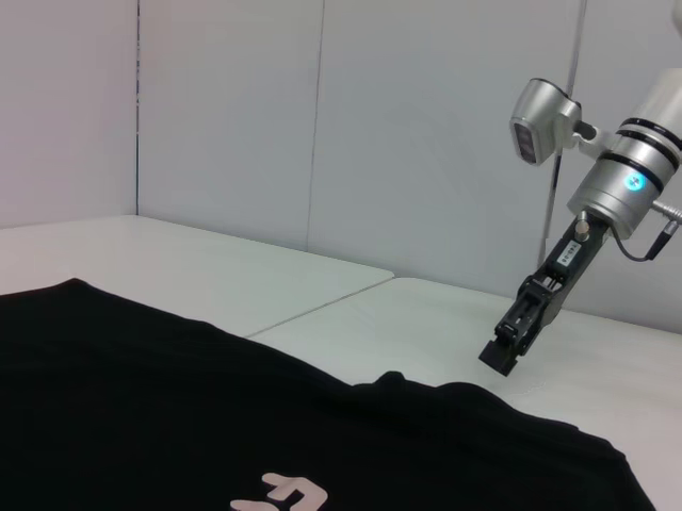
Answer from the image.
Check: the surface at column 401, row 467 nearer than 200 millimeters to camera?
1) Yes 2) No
2
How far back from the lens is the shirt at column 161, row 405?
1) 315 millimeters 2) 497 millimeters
2
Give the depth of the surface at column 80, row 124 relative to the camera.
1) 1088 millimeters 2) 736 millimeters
1
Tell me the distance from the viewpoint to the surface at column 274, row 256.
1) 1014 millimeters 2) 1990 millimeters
1
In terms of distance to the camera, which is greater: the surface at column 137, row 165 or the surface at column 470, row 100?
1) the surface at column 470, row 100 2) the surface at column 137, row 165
2
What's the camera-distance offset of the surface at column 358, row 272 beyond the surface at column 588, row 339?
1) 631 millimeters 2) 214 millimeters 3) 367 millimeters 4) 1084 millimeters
2
